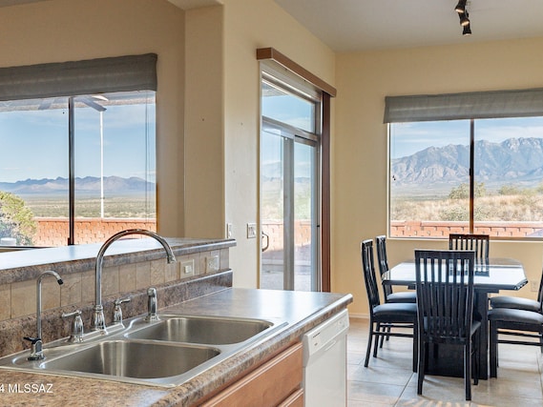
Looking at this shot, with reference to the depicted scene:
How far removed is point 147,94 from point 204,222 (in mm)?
1283

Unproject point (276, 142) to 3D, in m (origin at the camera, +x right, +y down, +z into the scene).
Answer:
(0.04, -0.50, 5.01)

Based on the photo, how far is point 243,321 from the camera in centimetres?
226

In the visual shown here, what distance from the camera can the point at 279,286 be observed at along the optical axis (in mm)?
5082

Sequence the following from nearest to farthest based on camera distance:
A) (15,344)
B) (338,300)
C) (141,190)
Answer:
(15,344)
(338,300)
(141,190)

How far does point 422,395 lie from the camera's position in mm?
3911

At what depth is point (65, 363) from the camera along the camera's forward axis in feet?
5.75

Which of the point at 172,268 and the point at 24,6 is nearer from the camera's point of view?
the point at 172,268

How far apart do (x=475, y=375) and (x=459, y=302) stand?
0.64 metres

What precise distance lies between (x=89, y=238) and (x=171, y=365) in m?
3.20

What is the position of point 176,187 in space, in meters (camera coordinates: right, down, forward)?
(-0.68, -0.12, 4.36)

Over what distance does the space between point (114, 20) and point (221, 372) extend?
366cm

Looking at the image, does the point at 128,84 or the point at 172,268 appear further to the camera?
the point at 128,84

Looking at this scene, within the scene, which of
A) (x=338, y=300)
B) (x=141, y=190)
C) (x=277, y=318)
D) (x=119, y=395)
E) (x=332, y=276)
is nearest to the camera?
(x=119, y=395)

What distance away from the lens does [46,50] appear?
4.79 metres

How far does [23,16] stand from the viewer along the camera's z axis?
4851 mm

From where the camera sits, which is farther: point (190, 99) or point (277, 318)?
point (190, 99)

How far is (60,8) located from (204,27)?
1.54 m

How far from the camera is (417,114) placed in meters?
6.14

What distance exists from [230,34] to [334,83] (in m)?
2.62

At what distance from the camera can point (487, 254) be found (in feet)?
18.1

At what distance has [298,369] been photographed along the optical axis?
2.15 m

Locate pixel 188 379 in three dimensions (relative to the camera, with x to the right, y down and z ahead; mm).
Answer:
(-205, 436, 1504)
